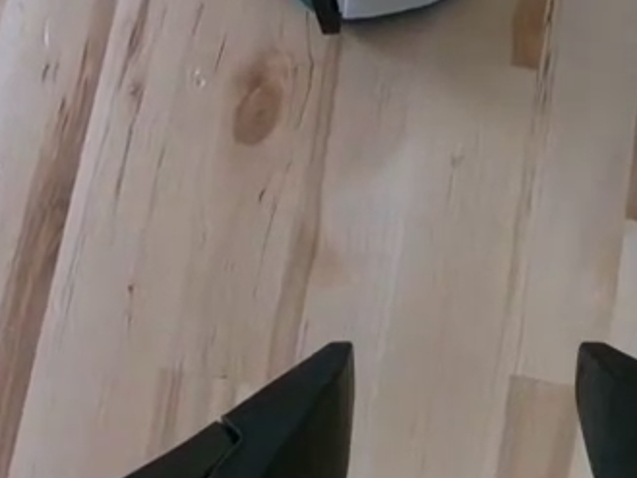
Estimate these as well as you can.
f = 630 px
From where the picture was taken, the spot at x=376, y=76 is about 26 centimeters away.
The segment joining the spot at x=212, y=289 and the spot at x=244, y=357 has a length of 3 centimeters.
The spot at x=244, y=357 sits 25 centimeters from the camera.
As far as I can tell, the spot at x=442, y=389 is 24 centimeters from the camera.
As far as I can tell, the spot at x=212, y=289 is 25 centimeters from the camera.
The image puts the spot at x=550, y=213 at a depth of 25 centimeters.
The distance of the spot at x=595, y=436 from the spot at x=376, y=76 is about 20 centimeters.
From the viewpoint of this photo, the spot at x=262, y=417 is 8 centimeters away.
